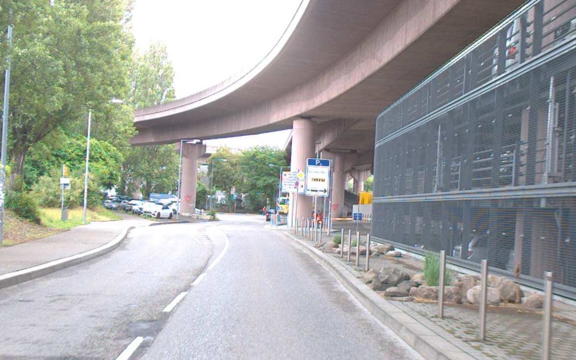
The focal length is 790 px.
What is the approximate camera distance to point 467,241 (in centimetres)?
2177

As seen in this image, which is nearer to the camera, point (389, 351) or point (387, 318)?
point (389, 351)

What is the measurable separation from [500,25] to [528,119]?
3.47 m

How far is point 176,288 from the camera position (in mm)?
15715

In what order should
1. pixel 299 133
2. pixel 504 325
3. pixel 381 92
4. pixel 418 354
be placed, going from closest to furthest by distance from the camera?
pixel 418 354 → pixel 504 325 → pixel 381 92 → pixel 299 133

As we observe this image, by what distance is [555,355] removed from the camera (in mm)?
8254

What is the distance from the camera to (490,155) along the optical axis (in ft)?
65.9

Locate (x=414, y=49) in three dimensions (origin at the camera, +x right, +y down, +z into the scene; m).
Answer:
(5.65, -5.57, 35.88)

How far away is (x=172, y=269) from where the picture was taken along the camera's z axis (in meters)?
20.5

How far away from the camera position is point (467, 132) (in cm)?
2215

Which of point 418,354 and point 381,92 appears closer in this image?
point 418,354

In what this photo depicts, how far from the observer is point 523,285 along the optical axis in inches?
667

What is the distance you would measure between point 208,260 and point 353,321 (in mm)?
13814

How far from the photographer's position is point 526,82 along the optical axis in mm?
17937

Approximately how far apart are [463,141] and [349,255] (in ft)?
15.5

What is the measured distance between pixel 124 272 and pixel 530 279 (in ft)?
31.1

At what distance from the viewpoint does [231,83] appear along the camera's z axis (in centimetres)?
7401

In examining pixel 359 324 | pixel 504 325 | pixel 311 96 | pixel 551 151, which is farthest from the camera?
pixel 311 96

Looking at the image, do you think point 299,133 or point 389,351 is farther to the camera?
point 299,133

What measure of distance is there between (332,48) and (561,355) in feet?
139

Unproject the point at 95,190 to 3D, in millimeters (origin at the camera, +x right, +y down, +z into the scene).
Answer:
(-16061, 832, 66154)

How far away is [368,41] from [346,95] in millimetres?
8330

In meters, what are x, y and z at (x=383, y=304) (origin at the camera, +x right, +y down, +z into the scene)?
(1.48, 1.85, 12.37)
